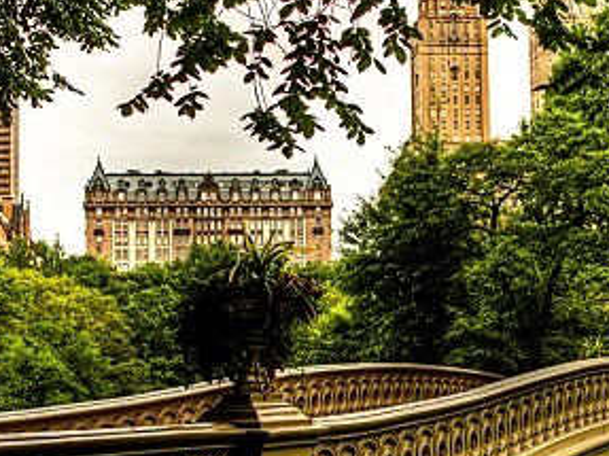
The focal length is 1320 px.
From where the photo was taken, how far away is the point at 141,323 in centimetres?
3914

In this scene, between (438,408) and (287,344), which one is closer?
(287,344)

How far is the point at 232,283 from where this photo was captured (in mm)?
6736

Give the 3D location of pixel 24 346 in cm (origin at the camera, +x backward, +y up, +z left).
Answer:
(-3269, -295, 695)

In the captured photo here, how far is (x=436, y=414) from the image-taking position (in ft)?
33.1

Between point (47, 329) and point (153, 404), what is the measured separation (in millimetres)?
24110

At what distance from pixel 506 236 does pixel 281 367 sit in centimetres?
1857

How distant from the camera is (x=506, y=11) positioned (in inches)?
248

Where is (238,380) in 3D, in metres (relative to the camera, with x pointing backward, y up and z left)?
(-6.89, -0.80, 0.34)

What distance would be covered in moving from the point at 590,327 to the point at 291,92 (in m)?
20.1

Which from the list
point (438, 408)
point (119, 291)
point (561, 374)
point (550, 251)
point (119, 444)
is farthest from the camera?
point (119, 291)

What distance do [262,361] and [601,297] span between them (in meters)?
19.8

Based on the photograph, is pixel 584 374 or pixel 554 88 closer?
pixel 554 88

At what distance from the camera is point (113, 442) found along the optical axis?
571 cm

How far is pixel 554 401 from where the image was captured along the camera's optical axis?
537 inches

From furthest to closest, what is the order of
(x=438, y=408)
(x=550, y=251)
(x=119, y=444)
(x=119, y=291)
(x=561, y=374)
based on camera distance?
(x=119, y=291) > (x=550, y=251) > (x=561, y=374) > (x=438, y=408) > (x=119, y=444)

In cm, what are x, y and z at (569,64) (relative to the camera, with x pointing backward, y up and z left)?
(-655, 81, -131)

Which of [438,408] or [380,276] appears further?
[380,276]

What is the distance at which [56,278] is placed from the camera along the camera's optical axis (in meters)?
40.7

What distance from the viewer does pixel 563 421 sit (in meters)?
13.9

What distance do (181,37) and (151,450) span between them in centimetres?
225

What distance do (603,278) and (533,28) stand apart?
19.1 meters

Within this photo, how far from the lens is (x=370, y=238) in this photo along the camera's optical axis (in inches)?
1096
